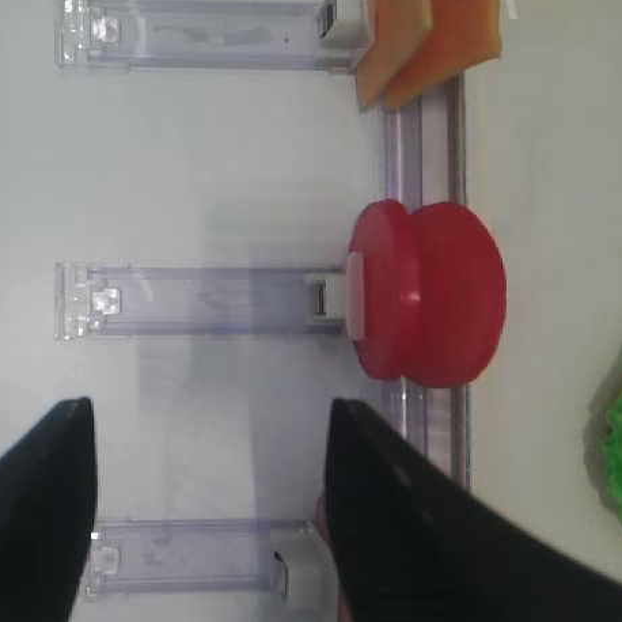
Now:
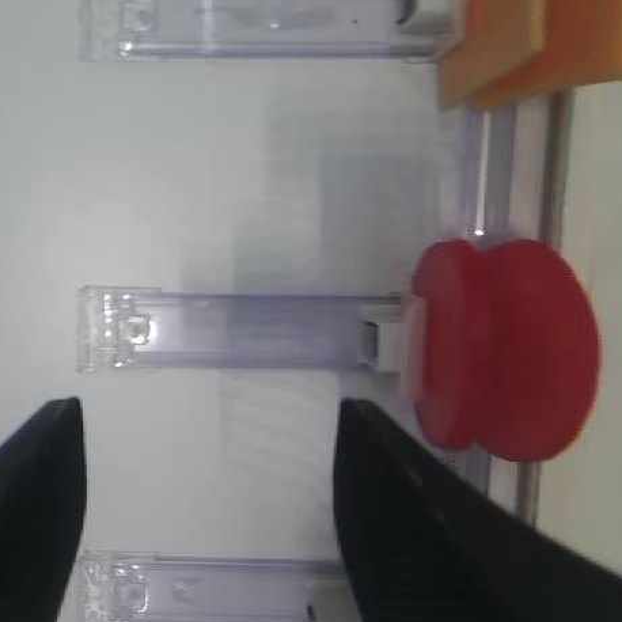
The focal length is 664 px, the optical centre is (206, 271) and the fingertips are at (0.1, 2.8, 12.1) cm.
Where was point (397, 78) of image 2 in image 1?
[322, 88]
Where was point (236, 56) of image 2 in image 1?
[190, 66]
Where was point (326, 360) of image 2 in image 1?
[279, 325]
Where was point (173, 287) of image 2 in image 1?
[140, 262]
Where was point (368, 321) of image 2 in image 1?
[314, 282]
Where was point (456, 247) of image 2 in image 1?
[388, 206]
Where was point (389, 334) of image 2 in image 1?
[333, 287]
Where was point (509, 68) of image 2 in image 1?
[412, 50]
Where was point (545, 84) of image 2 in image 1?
[440, 72]
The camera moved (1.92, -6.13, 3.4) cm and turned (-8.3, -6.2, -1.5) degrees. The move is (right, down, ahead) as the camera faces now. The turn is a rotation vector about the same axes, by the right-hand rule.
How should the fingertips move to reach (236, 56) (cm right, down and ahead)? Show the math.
Match in image 1: (190, 66)
Lens distortion: small
Corrected for the turn = (190, 66) rotated by (8.3, 6.2, 1.5) degrees = (270, -46)
Disparity in y = -46 − 56 = -102 px
Pixels from centre = -46 − 271 = -317 px
Depth = (focal length × move down − pixels from centre × move ahead) ÷ disparity = (664 × (-6.13) − (-317) × 3.4) ÷ (-102) = (-4070.32 − (-1077.8)) ÷ (-102) = -2992.52 ÷ (-102) = 29.3 cm
Right of the camera = (x − centre x) × depth ÷ focal length = (236 − 206) × 29.3 ÷ 664 = 1.3 cm
Down from the camera = (y − centre y) × depth ÷ focal length = (56 − 271) × 29.3 ÷ 664 = -9.5 cm
From the fingertips = (right, down, depth) − fingertips = (1.3, -9.5, 29.3) − (0.1, 2.8, 12.1) = (1.2, -12.3, 17.2) cm
Would the fingertips close on that exact spot? no
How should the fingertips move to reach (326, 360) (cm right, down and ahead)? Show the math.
Match in image 1: (279, 325)
Lens distortion: small
Corrected for the turn = (279, 325) rotated by (8.3, 6.2, 1.5) degrees = (353, 232)
Disparity in y = 232 − 360 = -128 px
Pixels from centre = 232 − 271 = -39 px
Depth = (focal length × move down − pixels from centre × move ahead) ÷ disparity = (664 × (-6.13) − (-39) × 3.4) ÷ (-128) = (-4070.32 − (-132.6)) ÷ (-128) = -3937.72 ÷ (-128) = 30.8 cm
Right of the camera = (x − centre x) × depth ÷ focal length = (326 − 206) × 30.8 ÷ 664 = 5.6 cm
Down from the camera = (y − centre y) × depth ÷ focal length = (360 − 271) × 30.8 ÷ 664 = 4.1 cm
From the fingertips = (right, down, depth) − fingertips = (5.6, 4.1, 30.8) − (0.1, 2.8, 12.1) = (5.5, 1.3, 18.7) cm
Would the fingertips close on that exact spot? no
